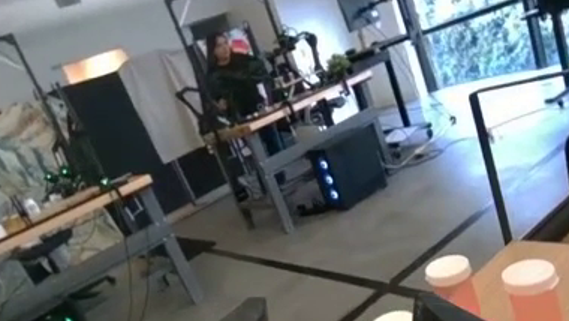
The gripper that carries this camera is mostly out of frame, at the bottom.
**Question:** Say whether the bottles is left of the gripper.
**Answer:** no

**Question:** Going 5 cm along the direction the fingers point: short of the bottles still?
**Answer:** yes

